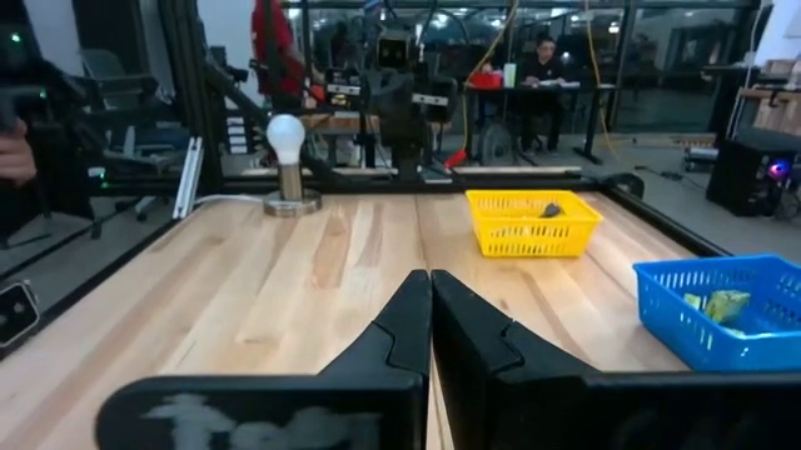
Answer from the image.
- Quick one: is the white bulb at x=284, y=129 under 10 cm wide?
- yep
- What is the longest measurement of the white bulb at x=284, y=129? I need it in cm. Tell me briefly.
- 7.8 cm or so.
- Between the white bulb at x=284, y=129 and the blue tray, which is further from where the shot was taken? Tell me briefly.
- My answer is the white bulb.
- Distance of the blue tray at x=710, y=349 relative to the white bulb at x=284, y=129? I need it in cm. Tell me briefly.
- Straight line: 57.7 cm.
